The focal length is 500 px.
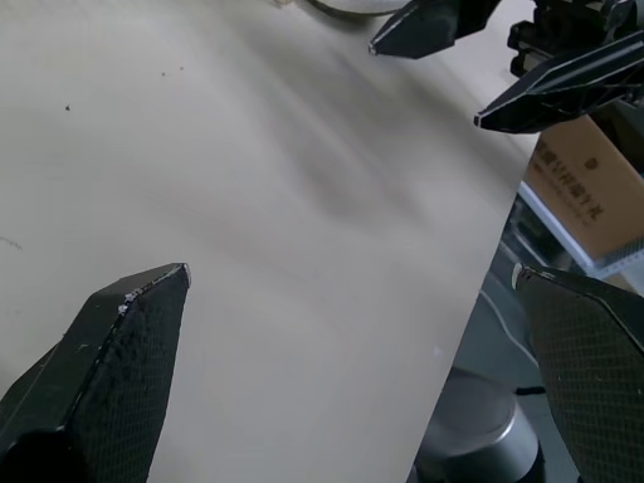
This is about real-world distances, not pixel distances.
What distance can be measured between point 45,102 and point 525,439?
0.37 metres

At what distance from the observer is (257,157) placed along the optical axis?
0.573ft

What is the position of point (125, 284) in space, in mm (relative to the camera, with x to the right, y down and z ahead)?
(-33, 7, 82)

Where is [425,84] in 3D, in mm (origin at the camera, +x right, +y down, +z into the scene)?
(59, -89, 281)

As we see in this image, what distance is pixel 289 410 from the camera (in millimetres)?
133

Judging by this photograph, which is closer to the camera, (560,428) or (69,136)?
(560,428)

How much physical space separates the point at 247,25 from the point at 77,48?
81 millimetres

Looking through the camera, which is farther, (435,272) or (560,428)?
(435,272)

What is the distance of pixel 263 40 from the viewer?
211 mm

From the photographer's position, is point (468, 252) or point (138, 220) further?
point (468, 252)

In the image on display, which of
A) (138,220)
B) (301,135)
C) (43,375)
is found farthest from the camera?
(301,135)

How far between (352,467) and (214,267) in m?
0.07

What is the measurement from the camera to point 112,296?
0.08 metres

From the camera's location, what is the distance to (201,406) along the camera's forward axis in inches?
4.64

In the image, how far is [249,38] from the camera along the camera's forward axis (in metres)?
0.21

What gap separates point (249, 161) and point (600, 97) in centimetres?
13.4

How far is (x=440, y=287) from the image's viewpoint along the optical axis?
20.2 centimetres

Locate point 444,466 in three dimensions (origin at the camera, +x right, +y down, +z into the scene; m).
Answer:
(0.086, 0.158, 0.349)

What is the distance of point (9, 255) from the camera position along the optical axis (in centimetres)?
10.9

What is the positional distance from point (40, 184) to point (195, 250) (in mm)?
43

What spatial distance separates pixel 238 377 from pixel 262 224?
0.05 metres

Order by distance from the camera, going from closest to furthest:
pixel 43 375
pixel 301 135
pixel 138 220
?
pixel 43 375 → pixel 138 220 → pixel 301 135

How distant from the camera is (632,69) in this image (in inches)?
7.33
